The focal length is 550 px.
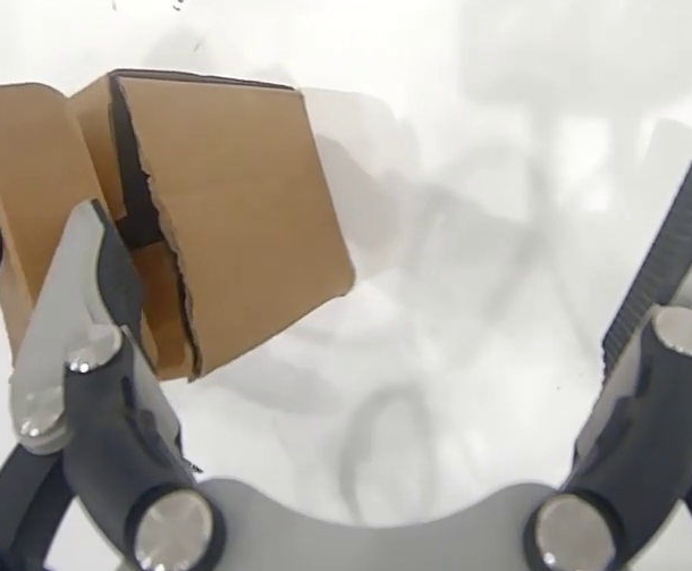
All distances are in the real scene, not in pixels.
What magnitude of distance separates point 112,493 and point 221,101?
0.113m

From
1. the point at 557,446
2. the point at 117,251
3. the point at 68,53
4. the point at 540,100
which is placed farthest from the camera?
the point at 68,53

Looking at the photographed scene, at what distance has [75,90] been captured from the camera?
0.257m

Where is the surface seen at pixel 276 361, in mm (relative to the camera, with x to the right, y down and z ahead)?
(-26, 31, 239)

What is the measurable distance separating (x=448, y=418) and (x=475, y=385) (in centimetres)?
1.8

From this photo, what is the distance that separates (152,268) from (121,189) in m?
0.021

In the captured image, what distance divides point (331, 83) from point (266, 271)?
78 mm

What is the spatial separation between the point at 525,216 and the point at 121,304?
0.410 feet

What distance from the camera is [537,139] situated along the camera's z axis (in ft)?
0.537

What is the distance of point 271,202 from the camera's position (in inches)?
6.55

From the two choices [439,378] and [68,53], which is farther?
[68,53]

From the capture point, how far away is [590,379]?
17.8 cm

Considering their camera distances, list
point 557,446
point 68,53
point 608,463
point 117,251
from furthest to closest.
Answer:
point 68,53
point 557,446
point 117,251
point 608,463

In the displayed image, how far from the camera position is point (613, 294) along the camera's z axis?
0.167 m

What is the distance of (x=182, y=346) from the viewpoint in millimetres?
138

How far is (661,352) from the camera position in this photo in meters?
0.071

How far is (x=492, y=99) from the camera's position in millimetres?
166

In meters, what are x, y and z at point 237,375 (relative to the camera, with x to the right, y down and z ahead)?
(-0.044, 0.038, 0.252)

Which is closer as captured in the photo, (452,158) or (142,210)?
(142,210)

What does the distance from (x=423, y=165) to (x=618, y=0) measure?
78mm

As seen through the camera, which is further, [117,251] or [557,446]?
[557,446]

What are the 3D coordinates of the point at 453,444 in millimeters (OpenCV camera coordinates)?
(41, 56, 209)

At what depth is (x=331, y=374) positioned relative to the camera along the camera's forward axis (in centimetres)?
22.7
